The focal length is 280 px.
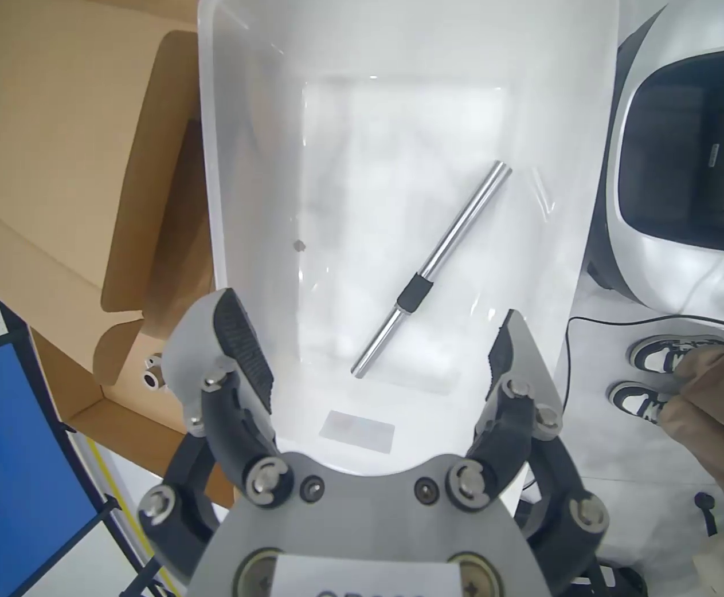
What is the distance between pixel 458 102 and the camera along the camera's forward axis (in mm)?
195

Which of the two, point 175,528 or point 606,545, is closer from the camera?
point 175,528

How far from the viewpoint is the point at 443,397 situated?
0.925ft

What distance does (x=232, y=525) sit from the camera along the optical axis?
0.055 metres

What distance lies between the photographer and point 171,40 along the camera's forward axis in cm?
13.6

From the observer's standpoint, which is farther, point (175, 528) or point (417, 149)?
point (417, 149)

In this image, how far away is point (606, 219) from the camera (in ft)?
1.515

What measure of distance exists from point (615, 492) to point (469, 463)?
1.381 meters

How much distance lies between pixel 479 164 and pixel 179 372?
0.757 ft

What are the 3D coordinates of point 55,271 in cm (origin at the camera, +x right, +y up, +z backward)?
(-25.1, 2.2, -20.4)

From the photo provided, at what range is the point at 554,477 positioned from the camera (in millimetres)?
71

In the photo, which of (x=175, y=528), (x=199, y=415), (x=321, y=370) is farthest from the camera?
(x=321, y=370)

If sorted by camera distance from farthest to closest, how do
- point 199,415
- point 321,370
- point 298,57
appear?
point 321,370 > point 298,57 > point 199,415

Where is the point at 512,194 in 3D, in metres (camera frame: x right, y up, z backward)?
(0.115, 0.080, -0.209)

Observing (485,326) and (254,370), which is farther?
(485,326)

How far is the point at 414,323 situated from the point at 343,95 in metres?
0.202

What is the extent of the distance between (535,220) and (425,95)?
0.127 metres

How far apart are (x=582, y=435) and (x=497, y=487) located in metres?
1.210

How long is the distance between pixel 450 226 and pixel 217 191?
175 mm

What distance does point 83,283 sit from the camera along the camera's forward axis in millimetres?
201

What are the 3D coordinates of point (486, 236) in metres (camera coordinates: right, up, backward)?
(0.102, 0.051, -0.225)

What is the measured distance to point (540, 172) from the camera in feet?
0.652

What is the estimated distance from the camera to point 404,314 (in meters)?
0.258
